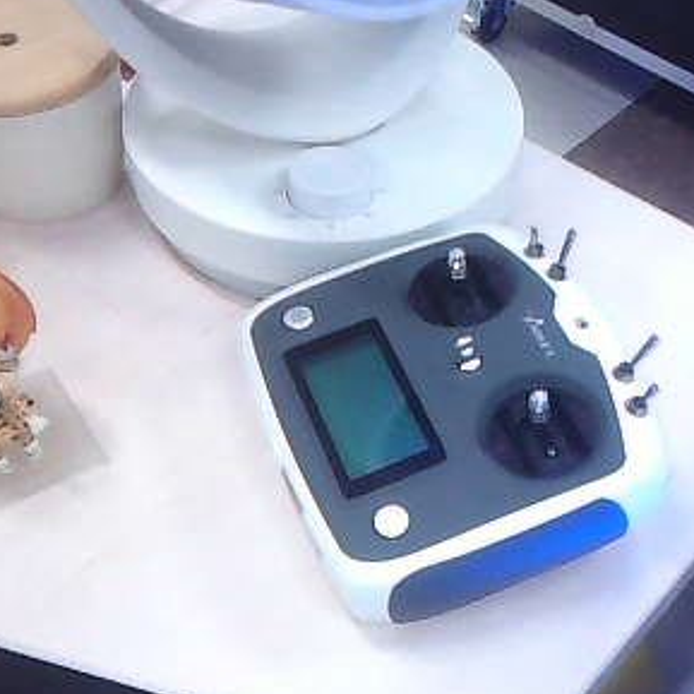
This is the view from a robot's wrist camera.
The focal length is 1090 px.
**Bucketing x into two bins where bin 0 is the right half, which does the white-and-navy controller fall in, column 0 or column 1?**
column 0

**Sorting the mug and the white-and-navy controller by pixel row counted from the top, largest first, which ends up first in the list: the mug or the white-and-navy controller?**
the white-and-navy controller

**Compared with the white-and-navy controller, does the mug have more room between it and the photo's bottom edge?**
yes

**Suppose the white-and-navy controller is moved to where the mug now sits. Which way does it go in the image, right or left?**
left

**Where would you grab the mug, its left or right side, to pull it in toward the middle of the image?**
right

